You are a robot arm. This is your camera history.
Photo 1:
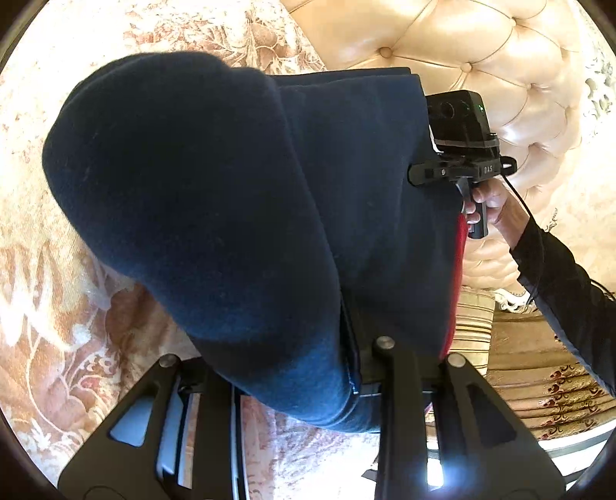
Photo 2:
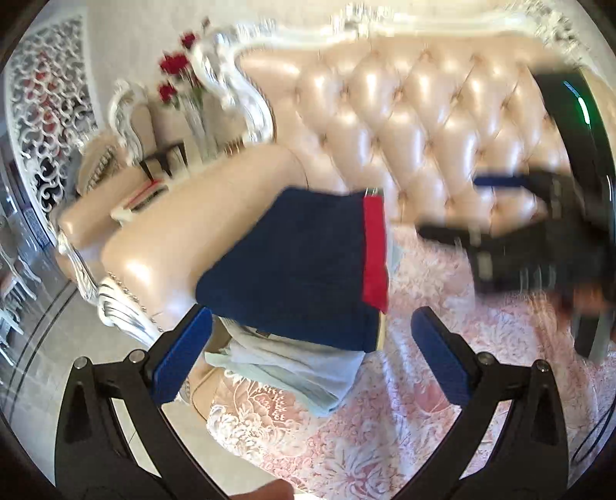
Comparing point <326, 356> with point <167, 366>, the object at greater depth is point <326, 356>.
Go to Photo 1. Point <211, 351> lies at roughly 2.6 inches from the camera.
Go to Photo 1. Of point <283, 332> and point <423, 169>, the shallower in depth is point <283, 332>.
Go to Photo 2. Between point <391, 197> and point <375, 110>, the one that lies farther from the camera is point <391, 197>.
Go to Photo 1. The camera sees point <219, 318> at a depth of 2.5 inches.
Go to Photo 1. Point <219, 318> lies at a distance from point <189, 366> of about 1.4 inches.
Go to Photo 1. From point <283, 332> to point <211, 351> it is 1.0 inches.
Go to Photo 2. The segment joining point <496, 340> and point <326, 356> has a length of 10.6 inches.
